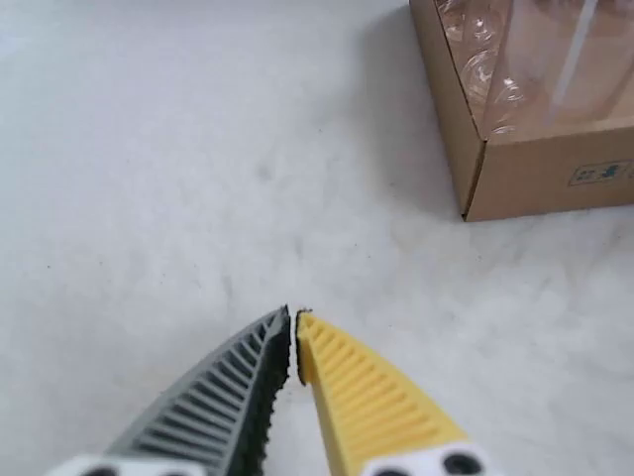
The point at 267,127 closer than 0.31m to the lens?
Yes

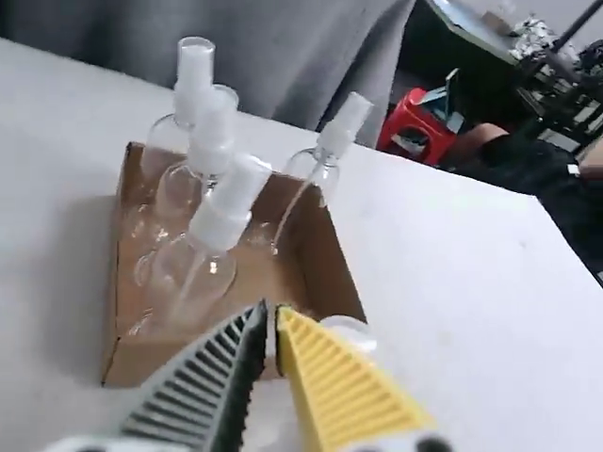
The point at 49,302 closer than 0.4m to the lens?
Yes

